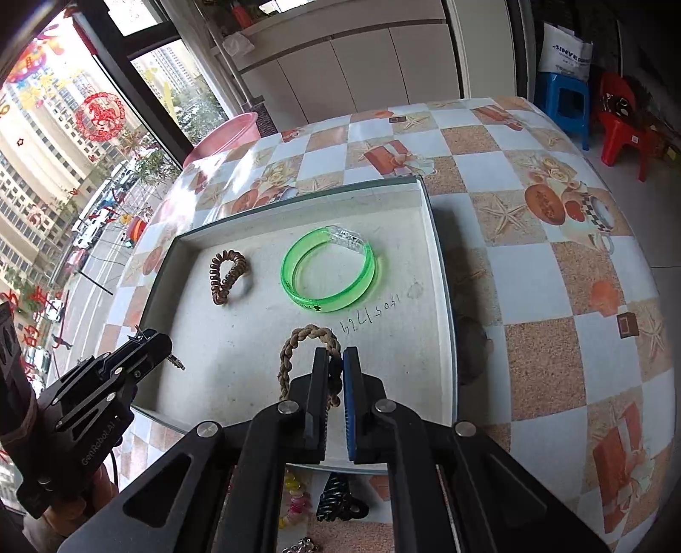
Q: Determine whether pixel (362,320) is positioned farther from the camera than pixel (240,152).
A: no
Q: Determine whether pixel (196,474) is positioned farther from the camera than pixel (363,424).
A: no
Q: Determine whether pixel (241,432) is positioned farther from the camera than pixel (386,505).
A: no
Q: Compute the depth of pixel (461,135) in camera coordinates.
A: roughly 254 millimetres
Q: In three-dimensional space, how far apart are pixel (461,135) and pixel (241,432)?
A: roughly 354 millimetres
